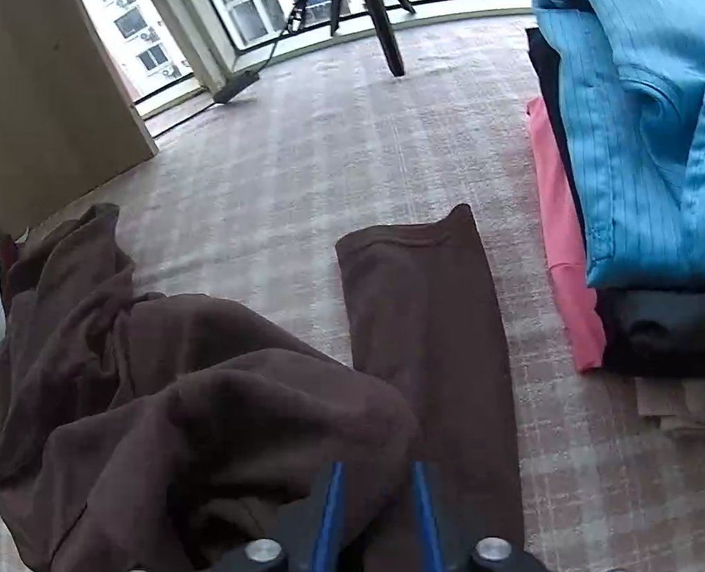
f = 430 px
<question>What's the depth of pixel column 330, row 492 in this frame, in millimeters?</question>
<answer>92 mm.</answer>
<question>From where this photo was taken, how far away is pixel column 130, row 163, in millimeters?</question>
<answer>503 mm.</answer>
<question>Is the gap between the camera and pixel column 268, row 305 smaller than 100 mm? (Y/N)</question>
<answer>N.</answer>
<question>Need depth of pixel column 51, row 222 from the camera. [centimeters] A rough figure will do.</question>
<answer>54 cm.</answer>
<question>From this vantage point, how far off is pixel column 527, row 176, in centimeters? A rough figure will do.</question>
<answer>30 cm.</answer>
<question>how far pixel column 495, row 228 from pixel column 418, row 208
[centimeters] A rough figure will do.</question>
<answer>6 cm.</answer>
